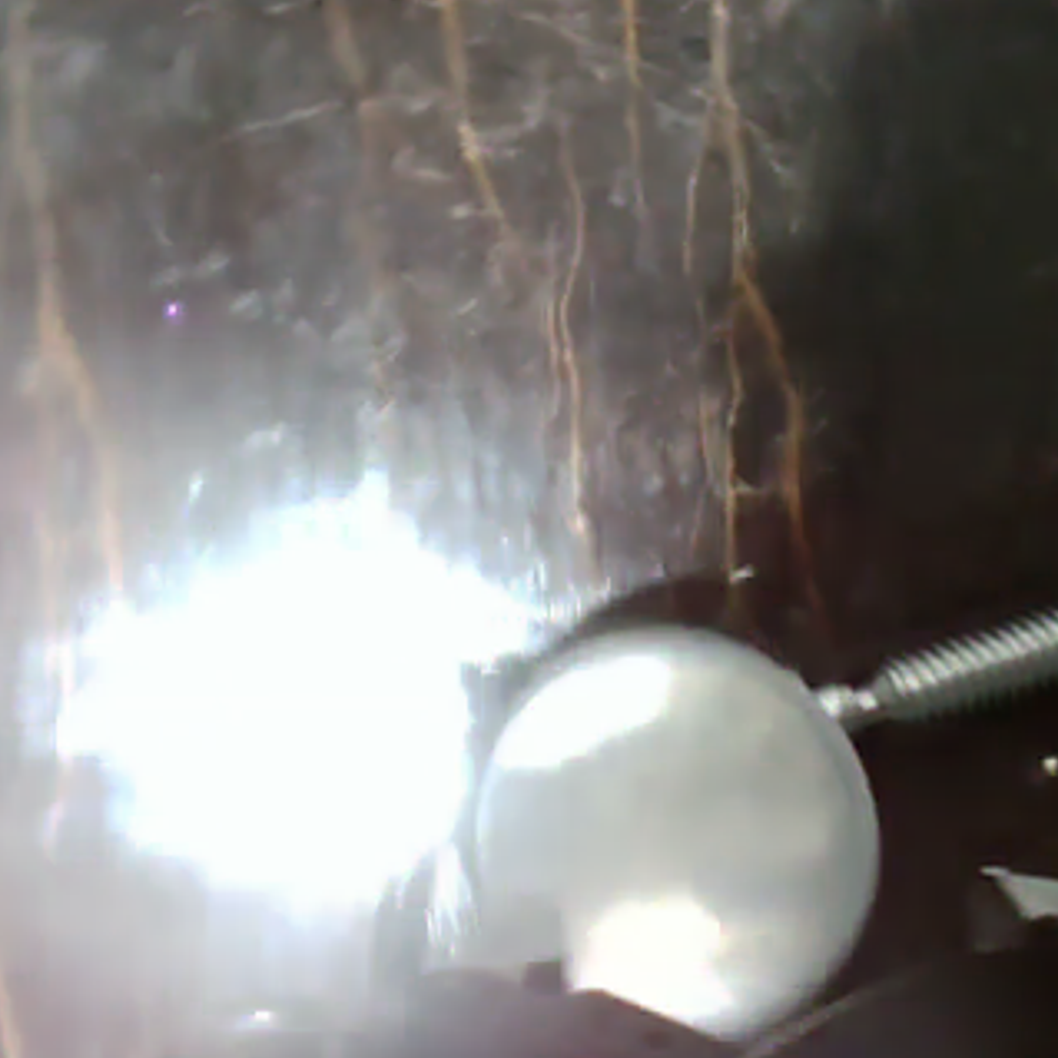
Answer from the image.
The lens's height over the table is 0.321 m.
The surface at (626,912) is 0.073 m above the table.
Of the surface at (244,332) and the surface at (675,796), the surface at (244,332) is lower.
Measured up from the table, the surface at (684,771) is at 0.074 m.
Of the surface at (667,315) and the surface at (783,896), the surface at (783,896) is higher.
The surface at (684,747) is 0.074 m above the table.
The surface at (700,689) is 0.075 m above the table.
